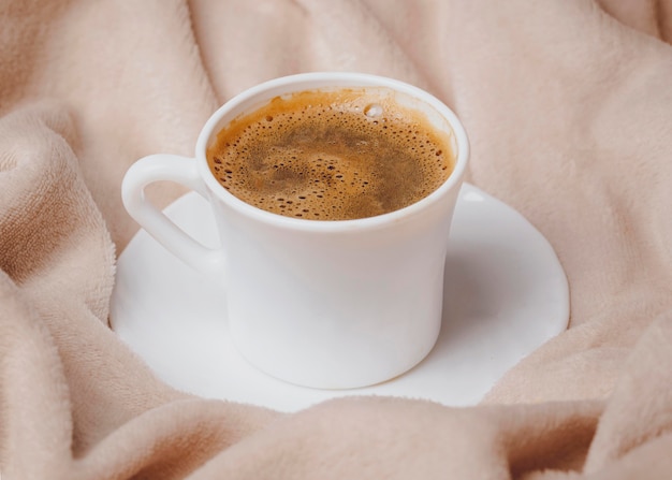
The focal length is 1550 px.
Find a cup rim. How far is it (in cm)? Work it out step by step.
Location: (333, 83)
Edge pixels: (195, 151), (468, 147)
Size in pixels = √((468 − 195)² + (151 − 147)²) = 273 px
Physical size ≈ 7.0 cm
Depth = focal length × physical size ÷ size in pixels = 1550 × 7.0 ÷ 273 = 39.7 cm
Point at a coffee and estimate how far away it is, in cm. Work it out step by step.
Location: (332, 155)
Edge pixels: (207, 157), (452, 153)
Size in pixels = √((452 − 207)² + (157 − 153)²) = 245 px
Physical size ≈ 6.5 cm
Depth = focal length × physical size ÷ size in pixels = 1550 × 6.5 ÷ 245 = 41.1 cm
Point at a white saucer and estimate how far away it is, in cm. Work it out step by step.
Location: (465, 349)
Edge pixels: (114, 326), (568, 301)
Size in pixels = √((568 − 114)² + (326 − 301)²) = 455 px
Physical size ≈ 12.3 cm
Depth = focal length × physical size ÷ size in pixels = 1550 × 12.3 ÷ 455 = 41.9 cm
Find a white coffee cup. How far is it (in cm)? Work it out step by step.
Location: (316, 263)
Edge pixels: (145, 157), (438, 331)
Size in pixels = √((438 − 145)² + (331 − 157)²) = 341 px
Physical size ≈ 8.6 cm
Depth = focal length × physical size ÷ size in pixels = 1550 × 8.6 ÷ 341 = 39.1 cm
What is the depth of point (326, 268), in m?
0.379
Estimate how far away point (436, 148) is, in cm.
41.5
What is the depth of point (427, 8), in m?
0.515
